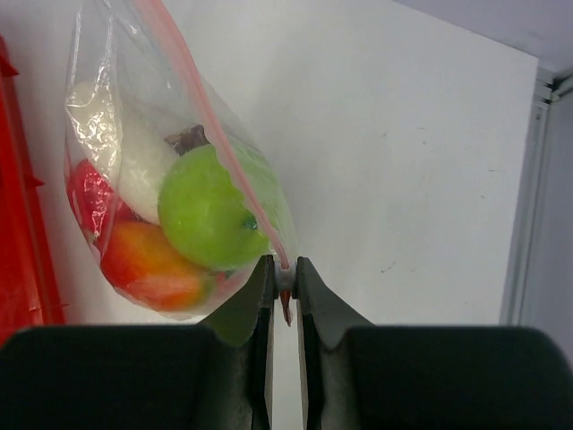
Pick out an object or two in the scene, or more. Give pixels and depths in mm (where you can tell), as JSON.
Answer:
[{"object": "red tray", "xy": [22, 225], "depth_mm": 333}, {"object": "green apple", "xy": [207, 210], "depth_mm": 190}, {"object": "zip-top bag", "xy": [108, 107], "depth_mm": 218}, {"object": "zipper", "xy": [225, 152]}]

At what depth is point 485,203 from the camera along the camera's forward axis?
50.2 centimetres

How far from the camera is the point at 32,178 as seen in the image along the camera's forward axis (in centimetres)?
38.3

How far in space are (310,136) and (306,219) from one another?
114 millimetres

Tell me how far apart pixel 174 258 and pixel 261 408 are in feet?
0.469

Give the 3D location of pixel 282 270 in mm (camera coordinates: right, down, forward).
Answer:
(-3, 20, 134)

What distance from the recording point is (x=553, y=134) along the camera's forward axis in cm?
56.0

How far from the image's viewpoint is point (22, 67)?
436mm

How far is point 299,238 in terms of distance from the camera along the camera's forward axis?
1.479ft

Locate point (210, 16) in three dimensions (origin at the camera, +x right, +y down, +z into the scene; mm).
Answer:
(-111, -283, 487)

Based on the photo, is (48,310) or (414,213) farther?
(414,213)

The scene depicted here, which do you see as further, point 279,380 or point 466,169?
point 466,169

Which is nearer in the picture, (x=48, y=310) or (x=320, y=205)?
(x=48, y=310)

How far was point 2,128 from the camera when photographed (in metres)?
0.346

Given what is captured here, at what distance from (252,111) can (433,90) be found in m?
0.276

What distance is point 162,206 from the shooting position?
0.662ft

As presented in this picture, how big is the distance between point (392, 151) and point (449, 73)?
167mm

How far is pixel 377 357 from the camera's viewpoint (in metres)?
0.033
